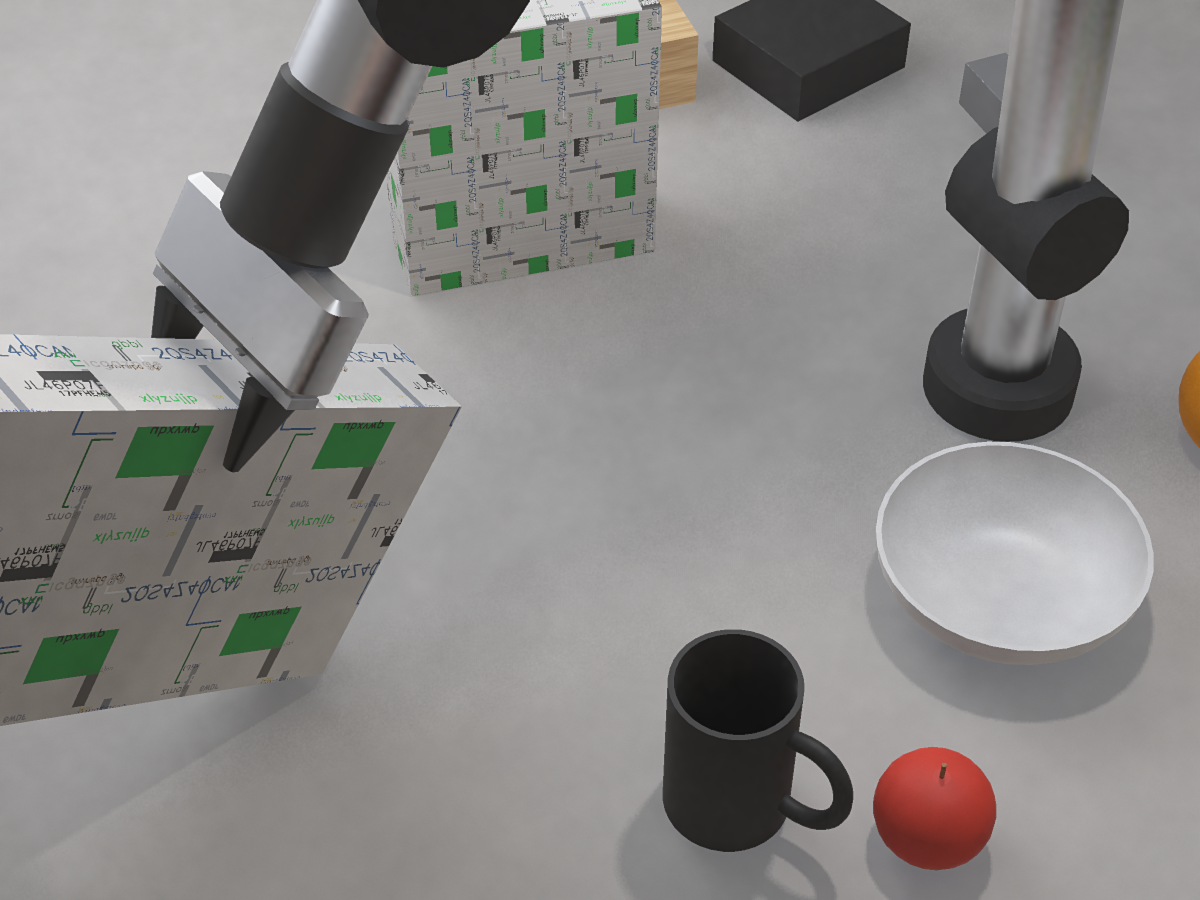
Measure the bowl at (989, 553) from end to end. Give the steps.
True size ≈ 15.0 cm
Opposite edges: (878, 553), (1153, 553)
Apparent size = 1153 - 878 = 275 px
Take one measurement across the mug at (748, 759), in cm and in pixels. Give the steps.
True size ≈ 11.4 cm
Opposite edges: (717, 631), (768, 839)
Apparent size = √((768 - 717)² + (839 - 631)²) = 214 px
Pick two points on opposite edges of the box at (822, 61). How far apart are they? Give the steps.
True size ≈ 14.3 cm
Opposite edges: (712, 61), (905, 61)
Apparent size = 905 - 712 = 193 px
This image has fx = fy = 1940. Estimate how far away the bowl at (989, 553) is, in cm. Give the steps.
Depth = focal length × true size / apparent size = 1940 × 15.0 / 275 = 105.8 cm
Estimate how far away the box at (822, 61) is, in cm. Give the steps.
Depth = focal length × true size / apparent size = 1940 × 14.3 / 193 = 143.7 cm
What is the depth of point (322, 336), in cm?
82.9
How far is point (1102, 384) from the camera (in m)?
1.223
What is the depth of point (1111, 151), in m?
1.384
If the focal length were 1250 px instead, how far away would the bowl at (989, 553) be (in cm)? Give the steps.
Depth = focal length × true size / apparent size = 1250 × 15.0 / 275 = 68.2 cm
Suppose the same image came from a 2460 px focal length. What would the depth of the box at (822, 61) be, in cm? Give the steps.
Depth = focal length × true size / apparent size = 2460 × 14.3 / 193 = 182.3 cm
